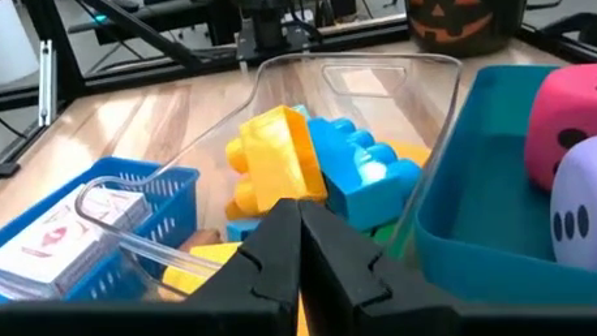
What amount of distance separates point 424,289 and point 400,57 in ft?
1.98

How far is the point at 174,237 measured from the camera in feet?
1.04

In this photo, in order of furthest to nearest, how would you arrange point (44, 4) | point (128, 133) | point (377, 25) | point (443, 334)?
point (377, 25)
point (44, 4)
point (128, 133)
point (443, 334)

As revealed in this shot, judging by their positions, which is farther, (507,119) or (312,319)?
(507,119)

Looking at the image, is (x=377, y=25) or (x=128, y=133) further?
(x=377, y=25)

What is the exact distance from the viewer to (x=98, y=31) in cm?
104.3

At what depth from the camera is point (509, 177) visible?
1.222 feet

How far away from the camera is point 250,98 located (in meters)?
0.59

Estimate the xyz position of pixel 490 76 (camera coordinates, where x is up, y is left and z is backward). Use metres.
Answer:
(0.087, -0.179, -0.408)

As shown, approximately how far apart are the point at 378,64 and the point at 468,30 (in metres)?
0.13

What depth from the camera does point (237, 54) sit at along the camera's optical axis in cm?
72.4

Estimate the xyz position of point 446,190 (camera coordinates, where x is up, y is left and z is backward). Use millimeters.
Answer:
(-16, -105, -316)

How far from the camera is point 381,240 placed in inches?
11.02

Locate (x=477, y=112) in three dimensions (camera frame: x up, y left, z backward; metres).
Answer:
(0.052, -0.164, -0.403)

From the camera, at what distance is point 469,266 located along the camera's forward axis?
221 millimetres

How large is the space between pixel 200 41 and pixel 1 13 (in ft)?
10.57

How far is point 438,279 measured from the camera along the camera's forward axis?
9.30 inches

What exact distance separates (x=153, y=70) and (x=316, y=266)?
0.73m

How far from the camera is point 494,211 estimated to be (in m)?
0.34

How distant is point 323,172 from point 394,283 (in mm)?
227

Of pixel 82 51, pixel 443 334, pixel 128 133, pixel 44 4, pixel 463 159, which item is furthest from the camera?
pixel 82 51

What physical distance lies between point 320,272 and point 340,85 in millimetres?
537
